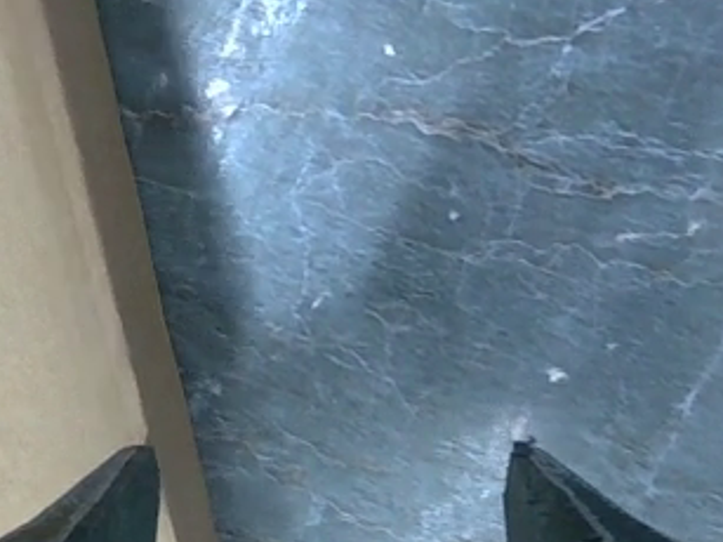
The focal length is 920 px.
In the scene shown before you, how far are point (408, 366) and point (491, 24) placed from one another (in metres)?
0.060

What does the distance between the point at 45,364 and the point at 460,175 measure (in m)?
0.075

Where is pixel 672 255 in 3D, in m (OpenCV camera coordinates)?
(0.051, -0.002, 0.154)

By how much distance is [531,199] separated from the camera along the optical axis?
156 mm

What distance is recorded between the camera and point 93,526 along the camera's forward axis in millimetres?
107

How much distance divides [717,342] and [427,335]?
49 millimetres

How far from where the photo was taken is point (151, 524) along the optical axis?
138 millimetres

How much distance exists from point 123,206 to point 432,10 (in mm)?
61

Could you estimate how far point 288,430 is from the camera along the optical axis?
175 millimetres

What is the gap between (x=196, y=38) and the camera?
15.8 cm

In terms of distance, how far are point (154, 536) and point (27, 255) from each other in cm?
4.8

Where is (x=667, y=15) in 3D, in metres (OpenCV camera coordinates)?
(0.047, -0.039, 0.145)

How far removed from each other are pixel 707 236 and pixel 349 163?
0.060m

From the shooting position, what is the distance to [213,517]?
0.603ft

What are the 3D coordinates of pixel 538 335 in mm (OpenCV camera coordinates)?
(31, 12, 162)

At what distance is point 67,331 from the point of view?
14.7 centimetres

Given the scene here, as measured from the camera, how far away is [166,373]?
16.6 centimetres

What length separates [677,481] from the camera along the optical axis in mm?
165
